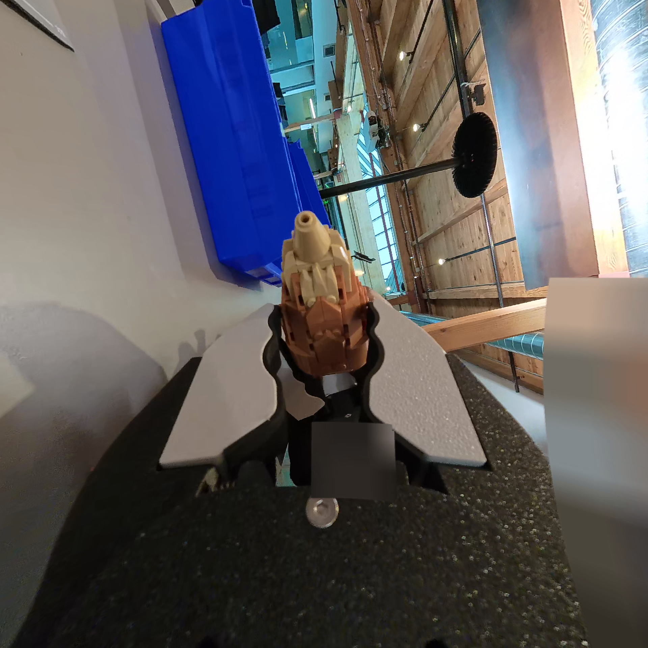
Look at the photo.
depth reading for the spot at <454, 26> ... 3098 millimetres
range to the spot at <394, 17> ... 4427 millimetres
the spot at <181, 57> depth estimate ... 296 millimetres
